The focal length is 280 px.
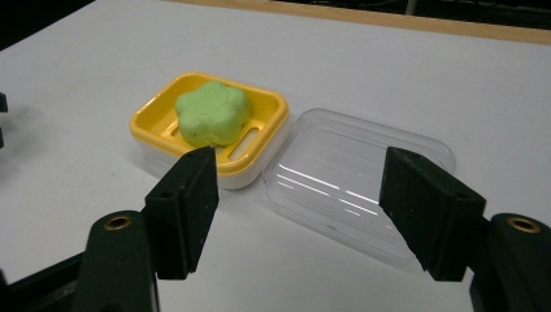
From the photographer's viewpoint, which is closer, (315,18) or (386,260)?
(386,260)

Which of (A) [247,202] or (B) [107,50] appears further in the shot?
(B) [107,50]

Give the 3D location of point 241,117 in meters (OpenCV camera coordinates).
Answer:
(-0.029, -0.033, 0.245)

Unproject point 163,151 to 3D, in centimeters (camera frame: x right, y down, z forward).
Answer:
(-9.4, -0.4, 23.7)

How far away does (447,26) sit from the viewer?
352 millimetres

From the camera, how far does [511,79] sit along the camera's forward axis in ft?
0.92

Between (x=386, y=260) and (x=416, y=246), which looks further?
(x=386, y=260)

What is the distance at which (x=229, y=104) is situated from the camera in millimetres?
237

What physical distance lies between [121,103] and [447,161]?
0.35 meters

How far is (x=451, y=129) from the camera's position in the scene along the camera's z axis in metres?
0.25

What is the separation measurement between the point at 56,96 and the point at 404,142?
41.7 cm

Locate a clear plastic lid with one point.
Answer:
(364, 169)

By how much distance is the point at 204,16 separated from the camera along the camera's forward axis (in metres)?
0.46

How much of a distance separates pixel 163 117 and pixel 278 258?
17.8cm

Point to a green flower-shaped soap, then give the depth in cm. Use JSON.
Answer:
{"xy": [211, 117], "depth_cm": 22.9}

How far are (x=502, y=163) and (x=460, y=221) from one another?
203 millimetres

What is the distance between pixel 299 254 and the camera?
0.20 meters

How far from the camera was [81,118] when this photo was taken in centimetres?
32.5

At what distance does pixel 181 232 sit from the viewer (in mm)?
71
